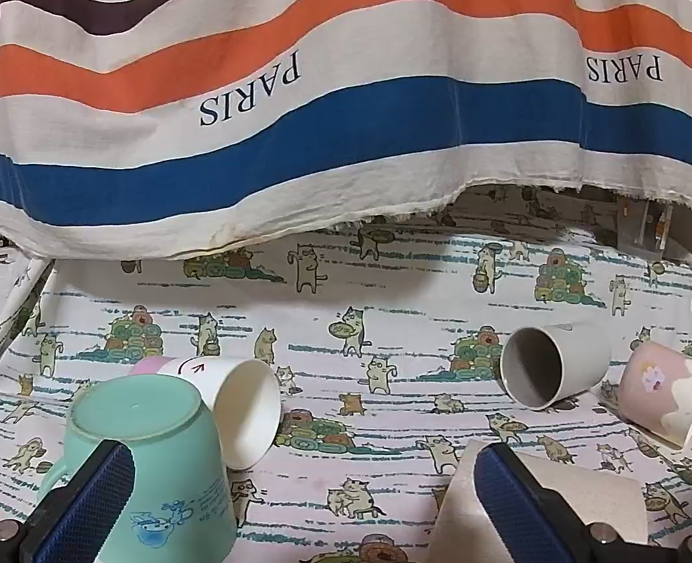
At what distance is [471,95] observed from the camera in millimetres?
359

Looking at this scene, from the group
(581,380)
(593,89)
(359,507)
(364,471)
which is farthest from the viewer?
(593,89)

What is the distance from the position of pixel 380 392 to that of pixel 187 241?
231 mm

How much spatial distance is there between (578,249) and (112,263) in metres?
0.544

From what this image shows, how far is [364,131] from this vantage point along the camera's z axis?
0.303 meters

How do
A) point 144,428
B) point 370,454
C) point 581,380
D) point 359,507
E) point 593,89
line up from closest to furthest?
point 144,428, point 359,507, point 370,454, point 581,380, point 593,89

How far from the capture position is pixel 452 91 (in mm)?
320

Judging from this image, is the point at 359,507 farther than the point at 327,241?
No

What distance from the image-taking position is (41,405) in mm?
301

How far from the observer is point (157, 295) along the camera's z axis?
41.2cm

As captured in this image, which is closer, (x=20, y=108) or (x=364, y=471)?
(x=364, y=471)

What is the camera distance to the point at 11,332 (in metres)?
0.350

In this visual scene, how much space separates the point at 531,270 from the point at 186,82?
42.2cm

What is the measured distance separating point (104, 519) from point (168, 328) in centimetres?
36.6

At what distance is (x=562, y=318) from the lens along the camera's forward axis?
1.412 feet

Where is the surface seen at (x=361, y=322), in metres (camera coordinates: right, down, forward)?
(0.017, 0.043, 0.427)

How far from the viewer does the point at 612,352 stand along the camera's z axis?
1.409 feet

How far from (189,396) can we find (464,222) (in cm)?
41.5

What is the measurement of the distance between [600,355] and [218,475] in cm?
38.5

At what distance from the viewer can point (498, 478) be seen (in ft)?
0.303

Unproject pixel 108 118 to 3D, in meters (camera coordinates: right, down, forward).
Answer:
(-0.242, -0.181, 0.348)

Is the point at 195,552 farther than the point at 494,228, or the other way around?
the point at 494,228

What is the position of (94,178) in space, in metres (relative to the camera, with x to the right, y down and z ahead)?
(-0.245, -0.110, 0.338)
